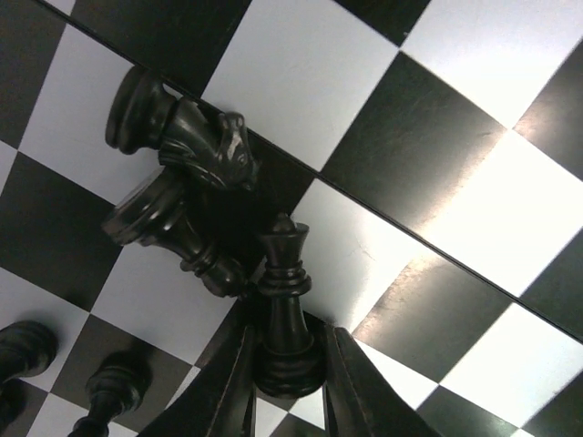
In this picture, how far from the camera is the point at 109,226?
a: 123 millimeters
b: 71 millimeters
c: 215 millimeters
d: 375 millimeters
b: 71 millimeters
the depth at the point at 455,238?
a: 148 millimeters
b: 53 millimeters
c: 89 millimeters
c: 89 millimeters
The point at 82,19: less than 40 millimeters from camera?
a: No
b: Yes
a: No
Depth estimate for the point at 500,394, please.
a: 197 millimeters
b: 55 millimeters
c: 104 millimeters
c: 104 millimeters
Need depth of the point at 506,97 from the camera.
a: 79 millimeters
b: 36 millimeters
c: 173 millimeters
a: 79 millimeters
